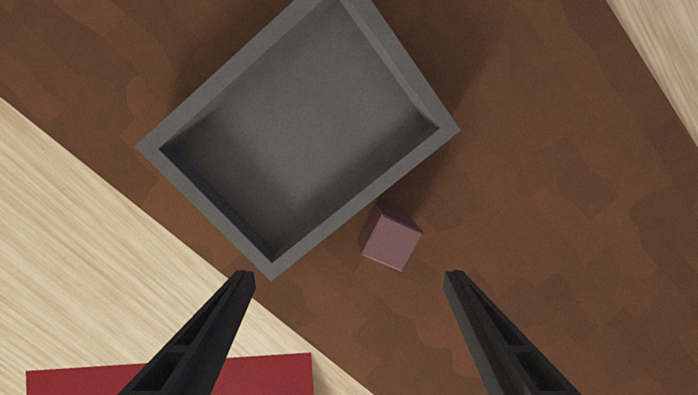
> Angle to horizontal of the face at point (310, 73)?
0 deg
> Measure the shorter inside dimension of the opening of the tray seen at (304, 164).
6.2 cm
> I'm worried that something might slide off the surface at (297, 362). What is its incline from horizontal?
14 deg
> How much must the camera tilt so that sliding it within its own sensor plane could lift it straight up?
75 deg
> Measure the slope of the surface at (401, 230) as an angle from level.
1 deg
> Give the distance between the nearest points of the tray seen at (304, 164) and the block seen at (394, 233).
0.7 cm
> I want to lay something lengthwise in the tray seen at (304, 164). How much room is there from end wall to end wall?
8.8 cm
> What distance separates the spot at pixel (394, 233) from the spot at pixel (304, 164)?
4.8 cm
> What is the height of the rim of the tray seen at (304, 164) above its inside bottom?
1.2 cm
